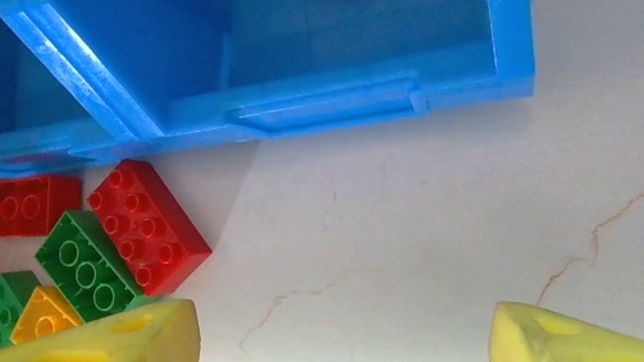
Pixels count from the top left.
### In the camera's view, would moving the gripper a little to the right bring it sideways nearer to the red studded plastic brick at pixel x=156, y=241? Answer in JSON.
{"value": "no"}

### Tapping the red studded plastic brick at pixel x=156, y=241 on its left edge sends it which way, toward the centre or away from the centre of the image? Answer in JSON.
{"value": "toward the centre"}

